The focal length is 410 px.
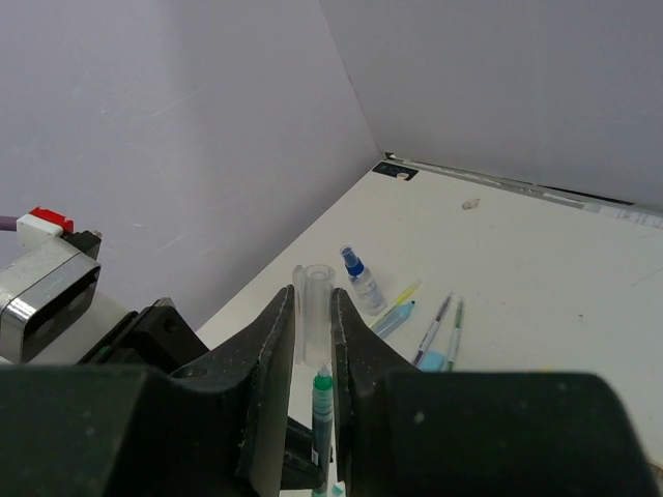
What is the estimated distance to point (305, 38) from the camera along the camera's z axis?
733 millimetres

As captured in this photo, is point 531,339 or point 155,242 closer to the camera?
point 531,339

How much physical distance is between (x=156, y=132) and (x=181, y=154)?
53mm

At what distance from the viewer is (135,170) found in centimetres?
64.0

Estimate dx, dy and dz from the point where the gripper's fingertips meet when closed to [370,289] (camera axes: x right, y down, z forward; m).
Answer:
(0.060, 0.032, 0.421)

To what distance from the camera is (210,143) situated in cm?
69.7

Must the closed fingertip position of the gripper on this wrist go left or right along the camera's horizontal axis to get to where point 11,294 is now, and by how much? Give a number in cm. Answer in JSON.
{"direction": "left", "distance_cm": 11.8}

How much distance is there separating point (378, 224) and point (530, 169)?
0.270 metres

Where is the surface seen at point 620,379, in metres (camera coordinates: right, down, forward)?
(0.302, 0.131, 0.421)

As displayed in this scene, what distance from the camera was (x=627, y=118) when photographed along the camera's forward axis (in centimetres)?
50.3

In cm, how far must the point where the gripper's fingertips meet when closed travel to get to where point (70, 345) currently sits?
13.1

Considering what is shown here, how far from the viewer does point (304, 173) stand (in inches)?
32.81

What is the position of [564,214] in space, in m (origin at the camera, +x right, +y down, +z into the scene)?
(0.342, -0.059, 0.594)

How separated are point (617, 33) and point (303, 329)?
0.521 meters

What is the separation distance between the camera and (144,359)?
211 mm

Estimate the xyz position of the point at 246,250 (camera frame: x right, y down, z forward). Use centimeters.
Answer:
(-17.2, -0.9, 81.4)

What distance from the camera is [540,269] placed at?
21.55 inches

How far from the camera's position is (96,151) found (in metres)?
0.598

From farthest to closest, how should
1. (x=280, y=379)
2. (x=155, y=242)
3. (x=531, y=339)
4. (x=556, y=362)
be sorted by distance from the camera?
1. (x=155, y=242)
2. (x=531, y=339)
3. (x=556, y=362)
4. (x=280, y=379)

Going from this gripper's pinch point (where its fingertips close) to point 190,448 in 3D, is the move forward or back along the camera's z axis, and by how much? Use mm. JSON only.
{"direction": "back", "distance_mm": 103}

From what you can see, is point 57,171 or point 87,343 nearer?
point 87,343

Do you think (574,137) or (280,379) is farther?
(574,137)

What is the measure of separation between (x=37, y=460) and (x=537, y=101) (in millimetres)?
671

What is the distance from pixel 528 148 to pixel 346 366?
0.668 meters

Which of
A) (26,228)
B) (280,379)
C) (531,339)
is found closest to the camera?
(280,379)

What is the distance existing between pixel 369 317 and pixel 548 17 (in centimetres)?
45.0

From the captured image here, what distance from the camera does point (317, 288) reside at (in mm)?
144
